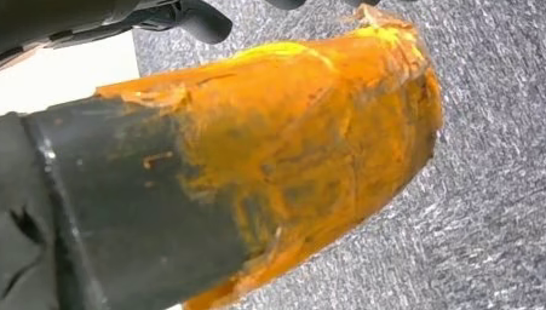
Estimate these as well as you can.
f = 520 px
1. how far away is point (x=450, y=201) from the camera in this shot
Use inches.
From the viewpoint of this photo, point (x=450, y=201) is 24.9 inches away.
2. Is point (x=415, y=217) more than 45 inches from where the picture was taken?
No.
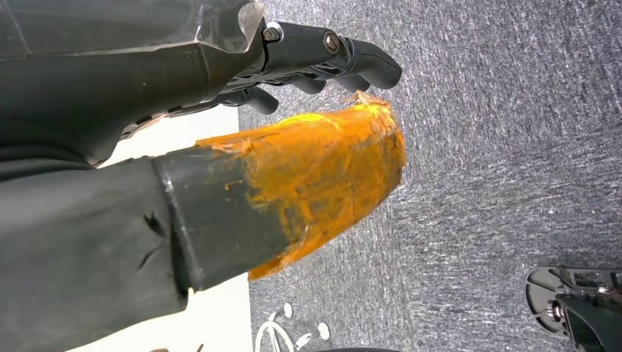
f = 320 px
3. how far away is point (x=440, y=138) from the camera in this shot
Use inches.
From the viewpoint of this photo, point (x=440, y=138) is 23.0 inches away.
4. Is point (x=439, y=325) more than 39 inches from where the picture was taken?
No.
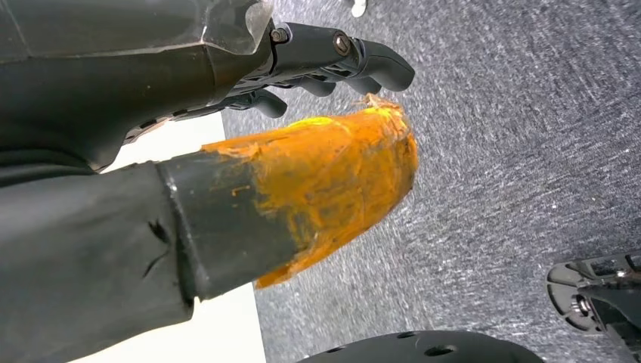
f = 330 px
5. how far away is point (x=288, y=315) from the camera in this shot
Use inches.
From the viewpoint of this photo, point (x=288, y=315) is 41.7 inches away.
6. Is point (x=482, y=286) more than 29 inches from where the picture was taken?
No.
